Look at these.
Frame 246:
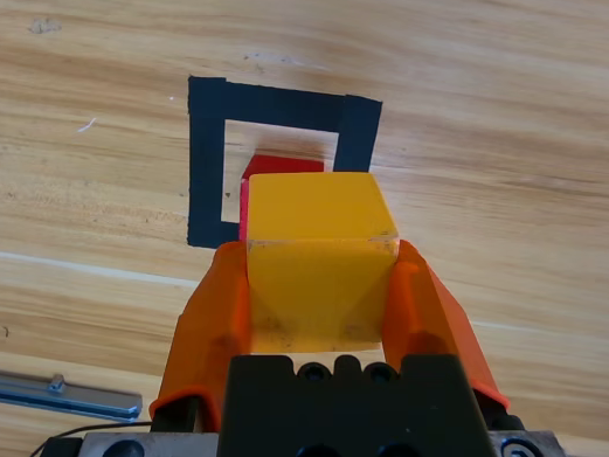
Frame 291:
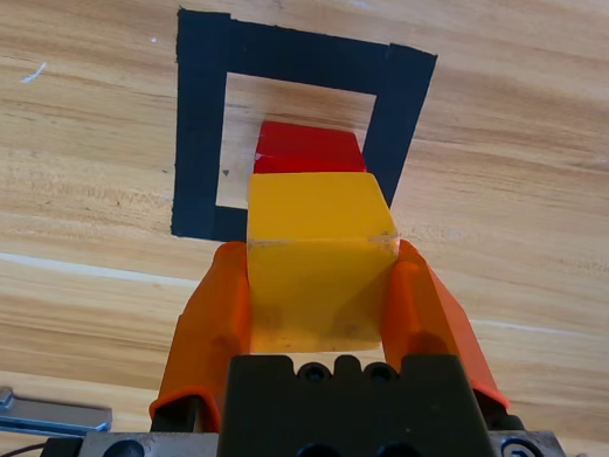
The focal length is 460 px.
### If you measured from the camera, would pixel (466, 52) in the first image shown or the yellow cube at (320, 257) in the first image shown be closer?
That's the yellow cube at (320, 257) in the first image shown.

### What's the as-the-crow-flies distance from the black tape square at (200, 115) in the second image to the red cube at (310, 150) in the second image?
approx 2.2 inches

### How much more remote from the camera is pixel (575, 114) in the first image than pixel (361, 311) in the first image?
It's 4.0 inches deeper.

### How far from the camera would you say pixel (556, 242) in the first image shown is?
10.6 inches, roughly.

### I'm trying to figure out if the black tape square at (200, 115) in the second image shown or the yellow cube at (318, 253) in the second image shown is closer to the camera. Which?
The yellow cube, by the look of it.

